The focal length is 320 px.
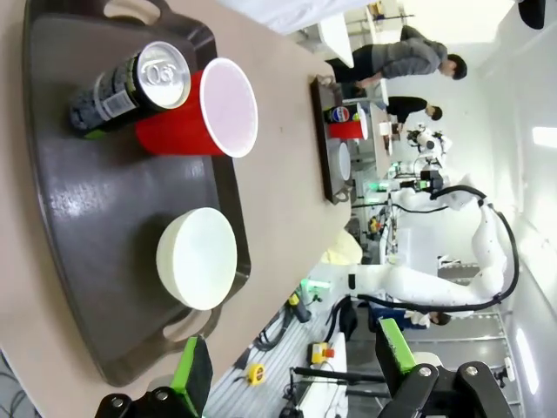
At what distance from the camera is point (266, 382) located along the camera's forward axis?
855 mm

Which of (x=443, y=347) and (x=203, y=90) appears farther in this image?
(x=443, y=347)

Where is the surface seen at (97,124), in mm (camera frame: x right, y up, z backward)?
(-149, 79, -235)

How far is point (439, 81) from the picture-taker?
12.997ft

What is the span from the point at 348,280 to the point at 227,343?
27.91 inches

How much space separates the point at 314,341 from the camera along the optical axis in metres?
1.237

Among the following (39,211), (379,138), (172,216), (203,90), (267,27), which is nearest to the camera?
(39,211)

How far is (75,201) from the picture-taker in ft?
0.844

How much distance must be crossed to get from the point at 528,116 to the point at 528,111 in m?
0.060

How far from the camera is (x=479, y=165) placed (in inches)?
161.18

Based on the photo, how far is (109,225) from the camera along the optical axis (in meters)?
0.295

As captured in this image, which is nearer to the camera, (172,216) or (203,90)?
(203,90)

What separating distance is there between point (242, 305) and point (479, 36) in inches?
191.22

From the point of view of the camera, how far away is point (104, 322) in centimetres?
28.1

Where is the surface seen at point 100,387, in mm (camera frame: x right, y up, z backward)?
(-179, -180, -263)

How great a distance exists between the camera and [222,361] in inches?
17.98

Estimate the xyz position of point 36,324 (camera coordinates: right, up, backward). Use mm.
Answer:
(-205, -95, -210)

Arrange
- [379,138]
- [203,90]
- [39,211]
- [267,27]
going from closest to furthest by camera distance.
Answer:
[39,211] → [203,90] → [267,27] → [379,138]

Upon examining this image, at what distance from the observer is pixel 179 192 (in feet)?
1.310

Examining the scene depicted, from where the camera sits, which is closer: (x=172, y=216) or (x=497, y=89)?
(x=172, y=216)

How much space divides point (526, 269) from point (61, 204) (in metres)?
4.878

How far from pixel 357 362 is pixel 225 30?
161.80 inches

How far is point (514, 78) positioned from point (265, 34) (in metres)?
4.500
